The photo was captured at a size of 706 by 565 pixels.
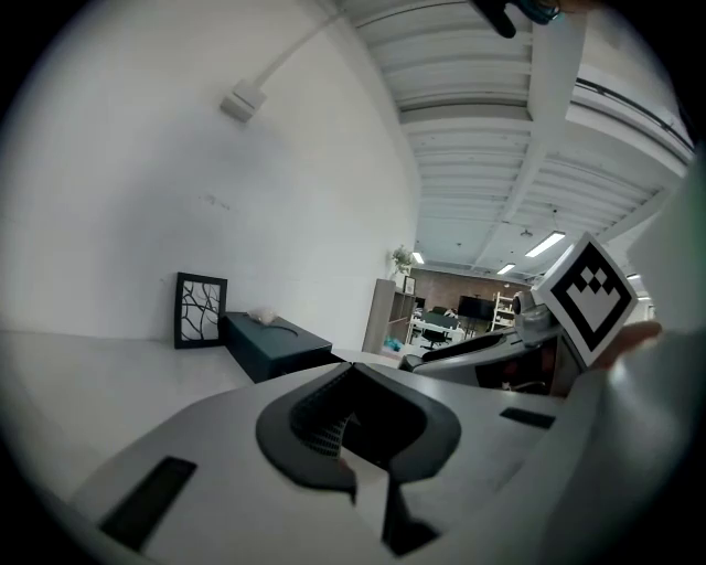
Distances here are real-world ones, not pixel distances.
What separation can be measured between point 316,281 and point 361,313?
444 mm

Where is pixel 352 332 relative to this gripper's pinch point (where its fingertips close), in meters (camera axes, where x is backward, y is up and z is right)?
(-0.793, -0.223, -0.002)

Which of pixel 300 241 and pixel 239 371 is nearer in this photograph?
pixel 239 371

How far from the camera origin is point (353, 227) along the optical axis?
0.757m

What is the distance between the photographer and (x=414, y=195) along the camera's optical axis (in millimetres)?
1632

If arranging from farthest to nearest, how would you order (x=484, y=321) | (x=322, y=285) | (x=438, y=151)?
1. (x=484, y=321)
2. (x=438, y=151)
3. (x=322, y=285)

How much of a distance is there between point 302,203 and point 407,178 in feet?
4.367

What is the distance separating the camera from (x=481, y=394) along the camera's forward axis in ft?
0.169

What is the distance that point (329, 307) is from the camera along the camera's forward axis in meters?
0.695

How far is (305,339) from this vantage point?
0.327 m

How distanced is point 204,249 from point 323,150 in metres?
0.514

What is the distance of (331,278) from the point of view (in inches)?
26.66

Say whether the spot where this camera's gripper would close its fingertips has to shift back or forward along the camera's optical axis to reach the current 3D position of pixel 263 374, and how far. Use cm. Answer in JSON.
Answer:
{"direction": "forward", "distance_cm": 11.4}

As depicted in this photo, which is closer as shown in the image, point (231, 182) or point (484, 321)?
point (231, 182)

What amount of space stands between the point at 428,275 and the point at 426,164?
11.873 ft

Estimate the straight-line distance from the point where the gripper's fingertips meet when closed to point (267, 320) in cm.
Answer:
31.5

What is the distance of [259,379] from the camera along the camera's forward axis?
229 millimetres

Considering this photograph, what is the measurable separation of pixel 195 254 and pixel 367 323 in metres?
0.948

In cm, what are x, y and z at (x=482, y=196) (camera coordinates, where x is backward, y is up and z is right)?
(-183.4, 120.4, 183.5)

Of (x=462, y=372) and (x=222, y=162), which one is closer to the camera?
(x=462, y=372)

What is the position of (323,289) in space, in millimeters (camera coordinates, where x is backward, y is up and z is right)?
(-648, -27, -108)

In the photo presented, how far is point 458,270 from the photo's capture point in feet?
13.741

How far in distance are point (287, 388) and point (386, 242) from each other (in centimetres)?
114.4

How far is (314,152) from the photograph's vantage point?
482 millimetres

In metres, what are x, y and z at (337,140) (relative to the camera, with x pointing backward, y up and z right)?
(-0.552, 0.572, -0.057)

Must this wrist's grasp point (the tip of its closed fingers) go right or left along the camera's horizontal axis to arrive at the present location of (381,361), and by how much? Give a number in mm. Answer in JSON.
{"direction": "right", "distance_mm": 81}

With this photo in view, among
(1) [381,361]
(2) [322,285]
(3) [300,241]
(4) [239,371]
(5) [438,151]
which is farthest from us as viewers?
(5) [438,151]
